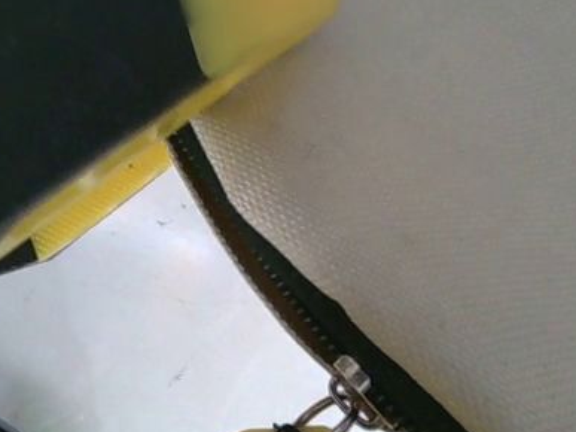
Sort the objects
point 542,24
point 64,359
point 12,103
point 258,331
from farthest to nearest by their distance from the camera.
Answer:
point 64,359 > point 258,331 > point 542,24 > point 12,103

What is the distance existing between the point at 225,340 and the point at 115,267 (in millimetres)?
68

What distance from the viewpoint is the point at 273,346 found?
0.245 meters

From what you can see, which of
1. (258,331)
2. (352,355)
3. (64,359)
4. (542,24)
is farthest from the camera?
(64,359)

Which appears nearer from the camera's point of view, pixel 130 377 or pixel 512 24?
pixel 512 24

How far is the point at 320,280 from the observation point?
0.102 meters

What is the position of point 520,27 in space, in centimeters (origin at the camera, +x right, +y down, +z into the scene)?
(5.4, -4.4, 13.9)

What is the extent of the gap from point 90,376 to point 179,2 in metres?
0.290

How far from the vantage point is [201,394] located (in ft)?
0.896

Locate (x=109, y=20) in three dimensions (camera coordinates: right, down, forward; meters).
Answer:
(-0.017, -0.018, 0.056)

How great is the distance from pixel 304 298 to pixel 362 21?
73 millimetres

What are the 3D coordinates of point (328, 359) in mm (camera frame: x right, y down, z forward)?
(6, 23, 93)

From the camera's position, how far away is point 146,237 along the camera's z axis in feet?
0.877

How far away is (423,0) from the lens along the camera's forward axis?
14.2 cm

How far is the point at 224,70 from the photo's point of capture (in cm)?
6.1

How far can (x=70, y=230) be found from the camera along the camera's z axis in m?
0.117

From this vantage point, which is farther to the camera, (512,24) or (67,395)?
(67,395)

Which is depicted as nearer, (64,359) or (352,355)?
(352,355)

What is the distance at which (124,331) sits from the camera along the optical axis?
0.289 m

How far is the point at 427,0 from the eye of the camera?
142mm

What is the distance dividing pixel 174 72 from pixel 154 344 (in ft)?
0.791

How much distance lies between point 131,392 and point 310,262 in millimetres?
228
